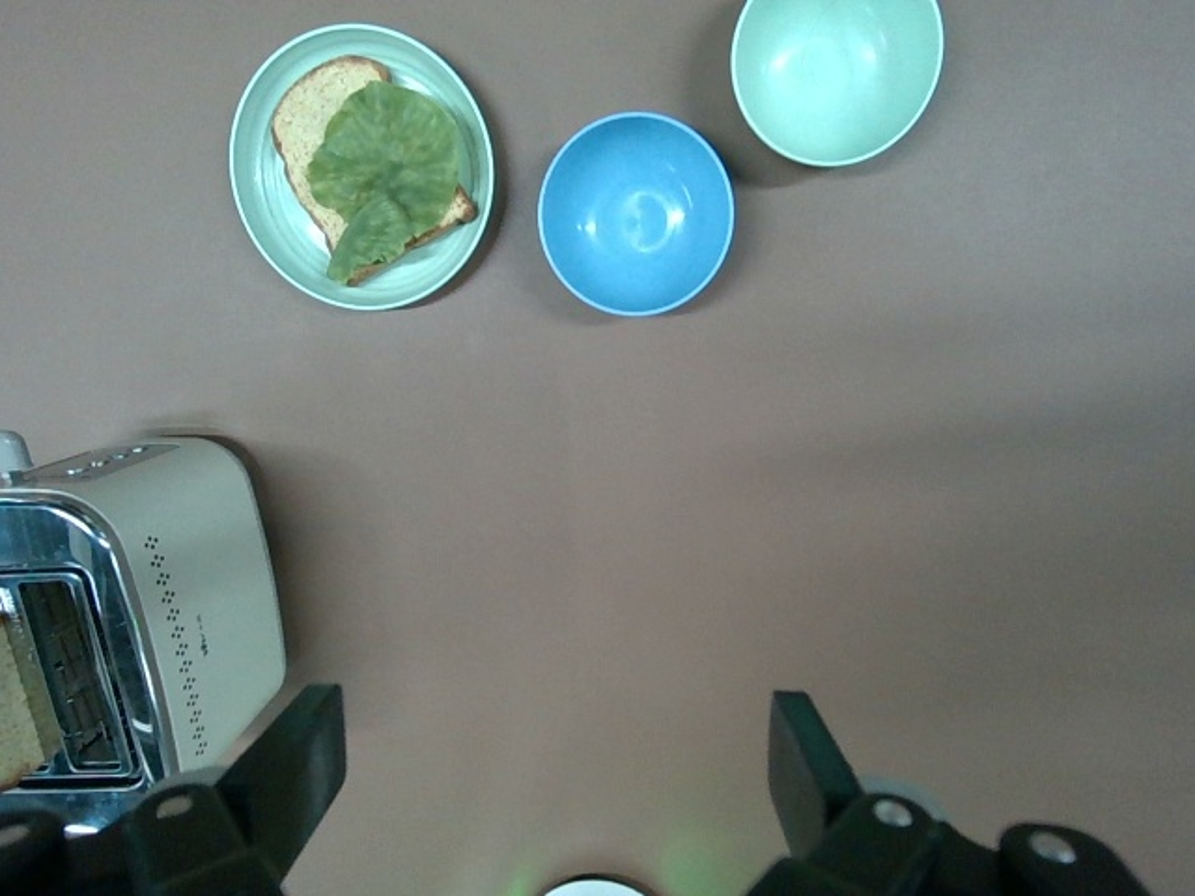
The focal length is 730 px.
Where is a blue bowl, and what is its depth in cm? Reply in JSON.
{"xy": [637, 196], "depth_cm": 53.9}
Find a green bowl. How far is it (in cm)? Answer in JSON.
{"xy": [835, 75], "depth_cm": 50.5}
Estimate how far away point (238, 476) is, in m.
0.588
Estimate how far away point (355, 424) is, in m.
0.600
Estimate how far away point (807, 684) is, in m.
0.632
